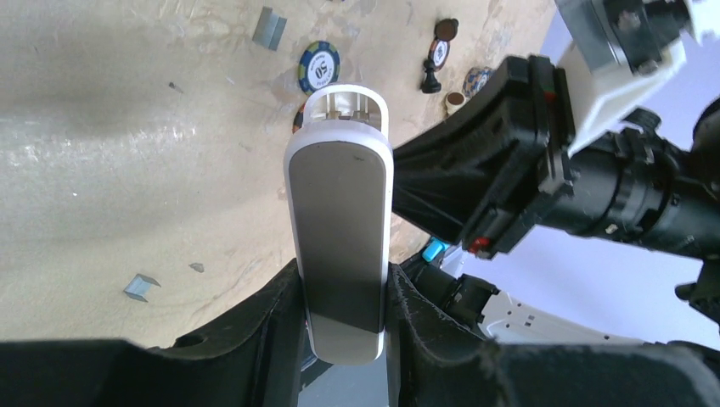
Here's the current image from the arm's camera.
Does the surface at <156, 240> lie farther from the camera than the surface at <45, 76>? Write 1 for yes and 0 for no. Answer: 1
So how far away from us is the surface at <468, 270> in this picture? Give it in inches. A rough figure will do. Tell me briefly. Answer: The depth is 36 inches.
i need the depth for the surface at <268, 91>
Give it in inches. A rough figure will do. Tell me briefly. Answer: About 9 inches from the camera.
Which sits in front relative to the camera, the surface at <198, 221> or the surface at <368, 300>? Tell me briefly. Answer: Pretty sure it's the surface at <368, 300>.
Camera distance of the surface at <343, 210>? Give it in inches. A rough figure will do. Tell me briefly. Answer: The surface at <343, 210> sits about 4 inches away.
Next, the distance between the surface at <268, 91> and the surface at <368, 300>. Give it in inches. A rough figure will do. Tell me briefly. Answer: approx 7 inches
